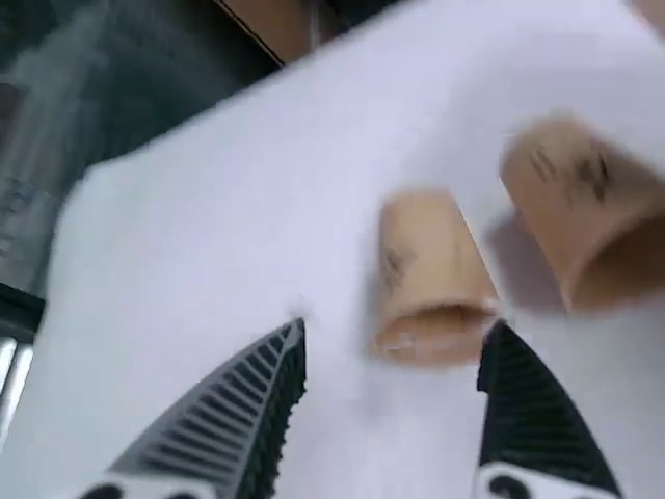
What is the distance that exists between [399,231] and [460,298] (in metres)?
0.051

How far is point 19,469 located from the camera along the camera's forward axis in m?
0.431

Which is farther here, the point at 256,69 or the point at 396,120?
the point at 256,69

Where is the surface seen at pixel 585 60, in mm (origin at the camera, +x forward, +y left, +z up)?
(307, -165, 124)

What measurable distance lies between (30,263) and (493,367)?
0.863m

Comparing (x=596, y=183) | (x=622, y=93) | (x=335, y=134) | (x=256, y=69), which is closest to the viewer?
(x=596, y=183)

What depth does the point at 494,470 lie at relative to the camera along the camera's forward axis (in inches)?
3.10

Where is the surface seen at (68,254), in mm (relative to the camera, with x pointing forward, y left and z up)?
(557, 313, -4)

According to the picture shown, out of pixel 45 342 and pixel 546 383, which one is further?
pixel 45 342

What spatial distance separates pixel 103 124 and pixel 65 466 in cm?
67.1

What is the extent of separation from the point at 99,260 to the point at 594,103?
1.593ft

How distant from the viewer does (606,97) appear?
0.291 meters

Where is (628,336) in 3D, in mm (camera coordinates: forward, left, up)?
(237, -149, -43)

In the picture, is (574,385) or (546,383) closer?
(546,383)

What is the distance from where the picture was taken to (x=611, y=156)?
20.6cm

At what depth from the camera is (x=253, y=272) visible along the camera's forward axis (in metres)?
0.390

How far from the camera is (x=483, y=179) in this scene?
12.34 inches

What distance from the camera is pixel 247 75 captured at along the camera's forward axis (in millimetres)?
1142

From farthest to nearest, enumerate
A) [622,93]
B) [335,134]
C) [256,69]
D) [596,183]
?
[256,69]
[335,134]
[622,93]
[596,183]

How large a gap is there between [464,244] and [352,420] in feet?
0.431

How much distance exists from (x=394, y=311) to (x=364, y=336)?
3.45 inches

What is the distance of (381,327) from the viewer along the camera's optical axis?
24.3 cm

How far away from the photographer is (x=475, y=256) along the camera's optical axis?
24.4 cm
